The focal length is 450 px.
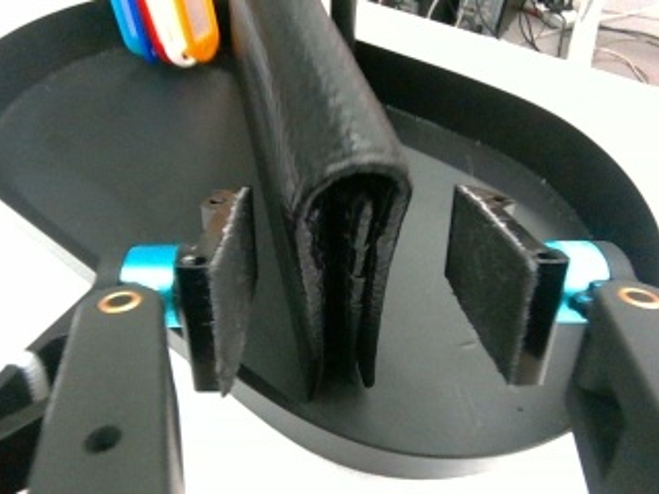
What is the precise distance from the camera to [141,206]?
0.186 m

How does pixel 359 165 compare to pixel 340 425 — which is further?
pixel 340 425

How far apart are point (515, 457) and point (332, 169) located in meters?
0.088

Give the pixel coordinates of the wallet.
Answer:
[324,132]

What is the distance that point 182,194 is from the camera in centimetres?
19.0

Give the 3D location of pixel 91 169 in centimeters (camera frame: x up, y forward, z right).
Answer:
(3.5, 19.9, -10.8)

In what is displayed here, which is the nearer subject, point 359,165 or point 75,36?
point 359,165

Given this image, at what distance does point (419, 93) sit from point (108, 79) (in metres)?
0.168

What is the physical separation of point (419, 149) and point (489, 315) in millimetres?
129

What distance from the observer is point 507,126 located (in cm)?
18.9

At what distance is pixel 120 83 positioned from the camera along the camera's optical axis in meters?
0.240

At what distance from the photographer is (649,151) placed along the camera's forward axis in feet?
0.693

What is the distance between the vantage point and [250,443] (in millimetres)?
130

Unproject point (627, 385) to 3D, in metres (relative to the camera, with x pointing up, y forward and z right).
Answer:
(-0.018, 0.060, 0.039)

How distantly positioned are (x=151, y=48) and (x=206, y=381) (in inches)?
8.20

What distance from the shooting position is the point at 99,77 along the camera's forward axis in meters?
0.243

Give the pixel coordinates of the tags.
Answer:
[167, 17]

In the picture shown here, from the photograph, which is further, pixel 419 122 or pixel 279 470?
pixel 419 122

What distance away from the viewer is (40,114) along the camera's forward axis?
0.222m
